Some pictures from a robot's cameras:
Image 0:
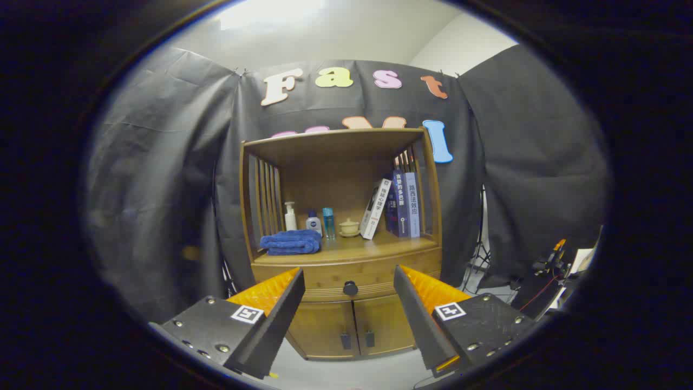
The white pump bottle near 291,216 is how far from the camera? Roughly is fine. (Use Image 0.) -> approximately 708 mm
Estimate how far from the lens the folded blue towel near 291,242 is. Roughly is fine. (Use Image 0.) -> approximately 495 mm
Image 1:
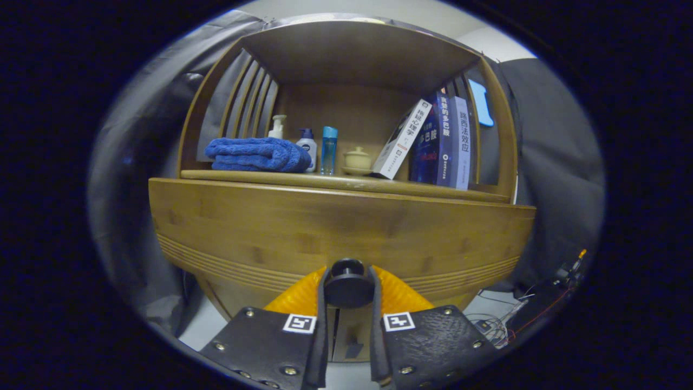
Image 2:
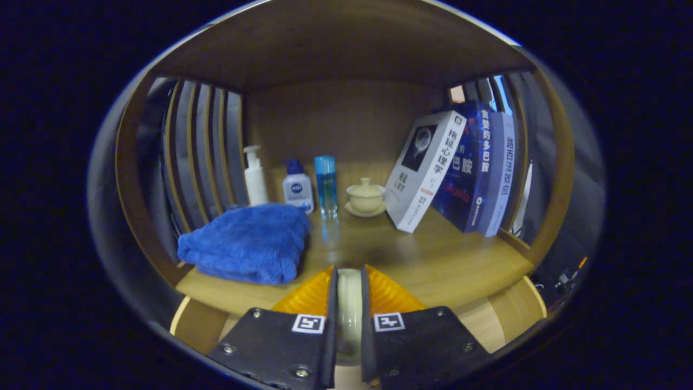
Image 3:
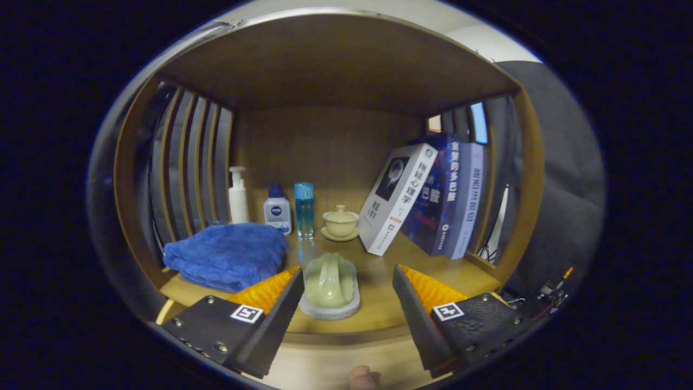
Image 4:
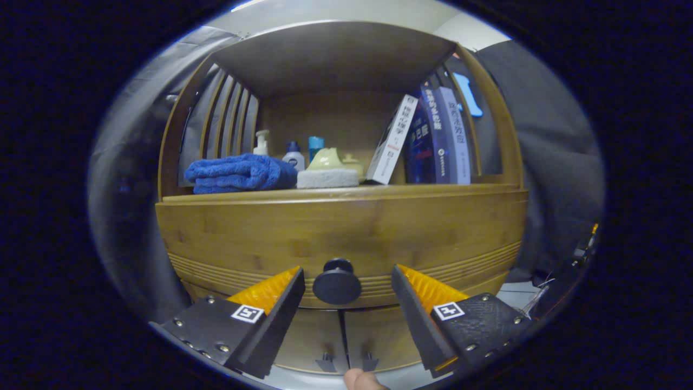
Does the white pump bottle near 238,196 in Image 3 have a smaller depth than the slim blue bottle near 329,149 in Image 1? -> yes
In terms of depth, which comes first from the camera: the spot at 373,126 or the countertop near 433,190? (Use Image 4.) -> the countertop near 433,190
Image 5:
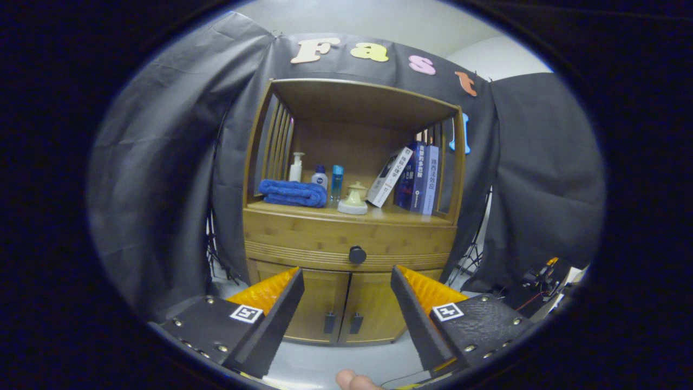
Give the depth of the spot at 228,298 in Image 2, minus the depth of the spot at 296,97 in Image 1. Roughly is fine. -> -353 mm
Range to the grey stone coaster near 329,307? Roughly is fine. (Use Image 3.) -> approximately 156 mm
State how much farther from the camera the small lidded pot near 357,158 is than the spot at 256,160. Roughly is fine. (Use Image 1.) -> approximately 194 mm
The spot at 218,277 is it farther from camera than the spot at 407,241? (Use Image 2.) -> no
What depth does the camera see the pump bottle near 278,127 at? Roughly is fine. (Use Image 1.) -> approximately 439 mm
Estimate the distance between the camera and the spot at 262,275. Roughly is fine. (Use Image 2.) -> approximately 162 mm
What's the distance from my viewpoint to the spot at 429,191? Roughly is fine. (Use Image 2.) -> approximately 271 mm
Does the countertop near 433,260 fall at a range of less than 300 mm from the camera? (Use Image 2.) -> yes
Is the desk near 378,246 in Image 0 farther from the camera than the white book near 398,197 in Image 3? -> yes
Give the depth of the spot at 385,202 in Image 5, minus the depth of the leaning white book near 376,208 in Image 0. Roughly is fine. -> 117 mm
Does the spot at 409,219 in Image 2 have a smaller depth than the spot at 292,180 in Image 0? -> yes
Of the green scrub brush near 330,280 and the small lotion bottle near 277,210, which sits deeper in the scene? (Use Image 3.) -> the small lotion bottle
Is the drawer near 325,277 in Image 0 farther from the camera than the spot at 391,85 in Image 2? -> yes
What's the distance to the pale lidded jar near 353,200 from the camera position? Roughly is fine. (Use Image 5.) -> approximately 445 mm
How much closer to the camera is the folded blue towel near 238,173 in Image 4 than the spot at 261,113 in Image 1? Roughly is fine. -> 193 mm
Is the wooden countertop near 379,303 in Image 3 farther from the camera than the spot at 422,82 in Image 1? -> no
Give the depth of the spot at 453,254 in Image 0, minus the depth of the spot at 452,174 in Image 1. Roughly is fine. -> 633 mm
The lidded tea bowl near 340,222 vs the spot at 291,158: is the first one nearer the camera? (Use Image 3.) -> yes
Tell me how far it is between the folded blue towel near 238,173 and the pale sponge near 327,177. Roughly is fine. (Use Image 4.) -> approximately 137 mm
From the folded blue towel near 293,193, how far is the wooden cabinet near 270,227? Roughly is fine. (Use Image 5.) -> approximately 115 mm
